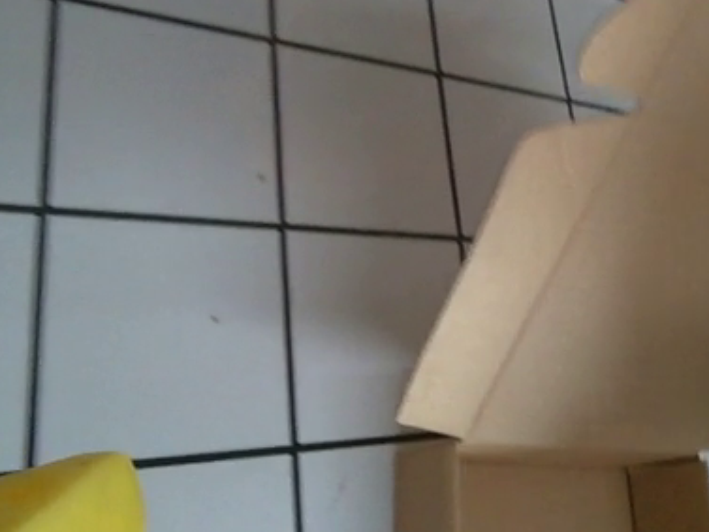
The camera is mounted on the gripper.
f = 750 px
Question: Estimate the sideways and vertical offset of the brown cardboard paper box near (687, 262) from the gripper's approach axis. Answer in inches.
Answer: The gripper should go 3.5 in right and 2.8 in down.

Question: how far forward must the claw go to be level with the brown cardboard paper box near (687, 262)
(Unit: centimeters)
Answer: 18.4 cm along the approach axis.

